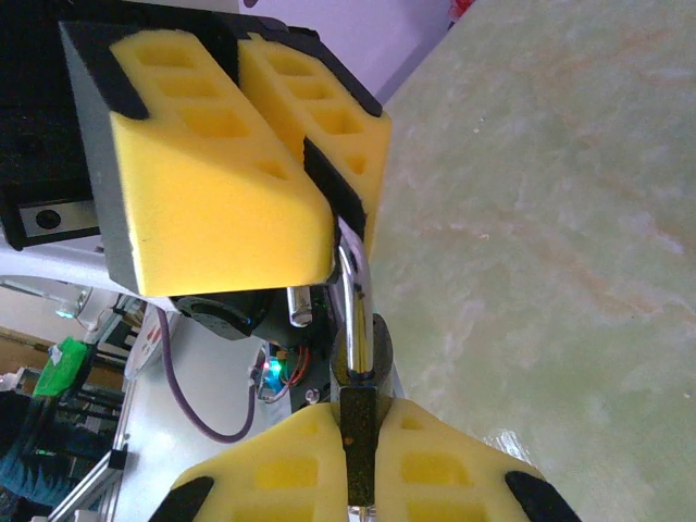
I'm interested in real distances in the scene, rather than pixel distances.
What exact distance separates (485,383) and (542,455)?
5.4cm

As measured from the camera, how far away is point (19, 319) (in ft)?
9.303

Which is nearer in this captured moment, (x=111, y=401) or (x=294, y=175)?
(x=294, y=175)

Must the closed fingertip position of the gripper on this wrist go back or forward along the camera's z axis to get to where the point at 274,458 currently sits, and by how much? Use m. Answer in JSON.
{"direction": "back", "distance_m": 0.022}

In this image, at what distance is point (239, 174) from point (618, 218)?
25.7cm

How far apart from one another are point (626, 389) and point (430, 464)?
0.621 ft

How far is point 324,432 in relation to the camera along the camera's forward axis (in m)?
0.078

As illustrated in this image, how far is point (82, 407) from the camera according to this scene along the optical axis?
8.906 feet

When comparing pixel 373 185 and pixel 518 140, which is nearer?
pixel 373 185

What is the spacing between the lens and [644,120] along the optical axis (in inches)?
10.51

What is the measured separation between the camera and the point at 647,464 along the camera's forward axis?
7.52 inches

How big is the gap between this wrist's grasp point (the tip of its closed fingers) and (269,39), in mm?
94

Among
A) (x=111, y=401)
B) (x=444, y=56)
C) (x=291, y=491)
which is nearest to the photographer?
(x=291, y=491)

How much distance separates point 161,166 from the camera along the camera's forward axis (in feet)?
0.223

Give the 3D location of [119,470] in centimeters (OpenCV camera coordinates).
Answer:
(-37.5, 33.7, 67.7)

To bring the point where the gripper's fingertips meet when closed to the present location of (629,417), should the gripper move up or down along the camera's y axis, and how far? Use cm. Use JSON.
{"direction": "down", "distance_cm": 3.9}

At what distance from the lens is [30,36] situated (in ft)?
0.307

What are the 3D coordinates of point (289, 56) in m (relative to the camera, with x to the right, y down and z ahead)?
(-0.014, -0.048, 0.099)

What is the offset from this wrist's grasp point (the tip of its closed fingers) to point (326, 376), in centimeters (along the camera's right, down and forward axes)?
(-2.4, 6.7, 28.8)

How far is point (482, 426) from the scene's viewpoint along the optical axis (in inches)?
10.17

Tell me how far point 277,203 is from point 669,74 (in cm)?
31.4

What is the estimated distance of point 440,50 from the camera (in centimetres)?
50.6

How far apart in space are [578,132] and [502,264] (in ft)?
0.362

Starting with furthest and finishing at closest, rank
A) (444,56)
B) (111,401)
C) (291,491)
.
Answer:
(111,401) → (444,56) → (291,491)

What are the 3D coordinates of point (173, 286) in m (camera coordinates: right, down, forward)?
(-0.033, 0.005, 0.079)

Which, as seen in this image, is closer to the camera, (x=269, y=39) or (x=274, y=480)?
(x=274, y=480)

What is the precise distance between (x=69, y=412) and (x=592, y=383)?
114.54 inches
